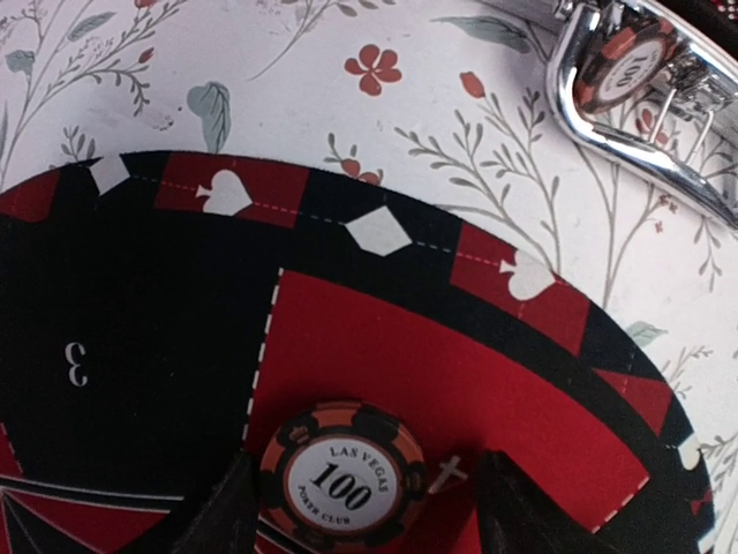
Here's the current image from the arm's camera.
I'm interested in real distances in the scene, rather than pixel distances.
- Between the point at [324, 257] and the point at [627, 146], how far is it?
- 3.8 inches
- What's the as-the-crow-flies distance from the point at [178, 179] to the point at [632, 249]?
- 5.3 inches
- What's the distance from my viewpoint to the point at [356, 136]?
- 4.0 inches
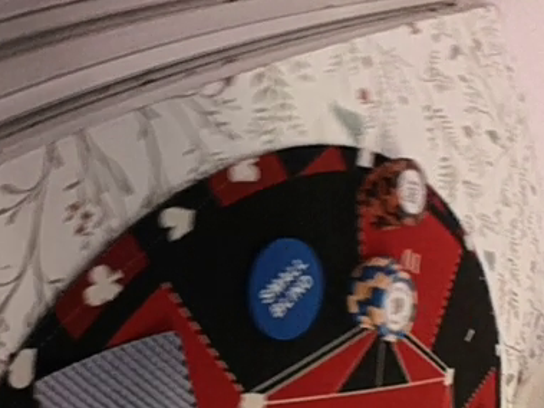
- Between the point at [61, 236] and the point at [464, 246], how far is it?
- 12.2 inches
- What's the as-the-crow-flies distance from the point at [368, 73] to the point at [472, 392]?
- 11.1 inches
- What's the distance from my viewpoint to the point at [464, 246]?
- 14.6 inches
